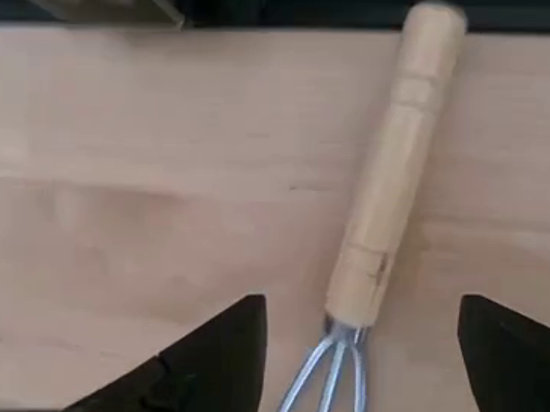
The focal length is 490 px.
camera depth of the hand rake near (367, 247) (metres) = 0.15
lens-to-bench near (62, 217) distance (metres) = 0.20
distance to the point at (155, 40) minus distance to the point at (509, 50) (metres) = 0.04
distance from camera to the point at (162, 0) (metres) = 0.15
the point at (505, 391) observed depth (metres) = 0.08
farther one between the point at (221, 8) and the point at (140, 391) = point at (221, 8)
